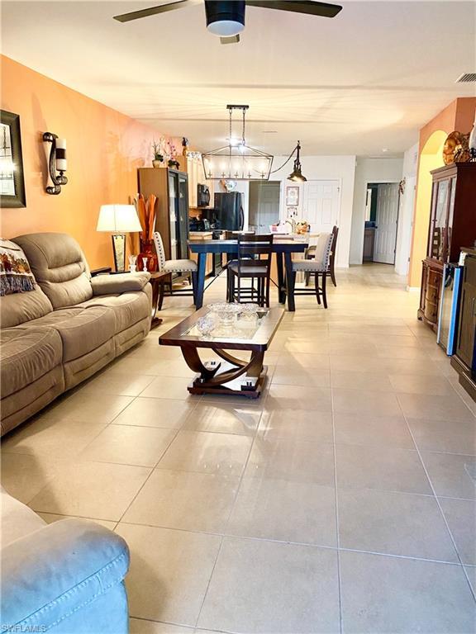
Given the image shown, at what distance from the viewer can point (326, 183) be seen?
10.2 meters

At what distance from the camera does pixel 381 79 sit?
418 centimetres

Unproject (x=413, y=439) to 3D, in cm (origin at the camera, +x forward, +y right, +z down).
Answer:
(252, 99, 69)

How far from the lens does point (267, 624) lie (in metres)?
1.38

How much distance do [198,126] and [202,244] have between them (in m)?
2.21

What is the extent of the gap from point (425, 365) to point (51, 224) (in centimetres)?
362

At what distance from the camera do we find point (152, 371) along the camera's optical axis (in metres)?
3.59

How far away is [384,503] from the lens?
6.41 feet

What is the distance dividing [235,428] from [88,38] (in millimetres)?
2965

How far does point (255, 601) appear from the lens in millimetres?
1455

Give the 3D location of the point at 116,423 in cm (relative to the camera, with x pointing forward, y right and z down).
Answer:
(269, -73, 64)

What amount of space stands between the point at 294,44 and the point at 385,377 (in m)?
2.62

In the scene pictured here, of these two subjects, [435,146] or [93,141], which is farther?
[435,146]

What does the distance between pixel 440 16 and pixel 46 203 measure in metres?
3.45

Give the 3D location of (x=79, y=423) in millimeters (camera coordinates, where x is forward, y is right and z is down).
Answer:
(2680, -948, 641)

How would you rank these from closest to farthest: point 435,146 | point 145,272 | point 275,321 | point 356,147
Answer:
point 275,321 < point 145,272 < point 435,146 < point 356,147

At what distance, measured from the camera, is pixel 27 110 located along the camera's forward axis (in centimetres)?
386

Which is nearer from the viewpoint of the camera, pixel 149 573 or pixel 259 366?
pixel 149 573

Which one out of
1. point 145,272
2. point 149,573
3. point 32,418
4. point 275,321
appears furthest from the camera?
point 145,272

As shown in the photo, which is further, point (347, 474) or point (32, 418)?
point (32, 418)

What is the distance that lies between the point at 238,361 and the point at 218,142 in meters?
6.07

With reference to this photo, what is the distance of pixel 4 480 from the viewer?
210 cm

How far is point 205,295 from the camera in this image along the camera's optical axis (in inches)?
271
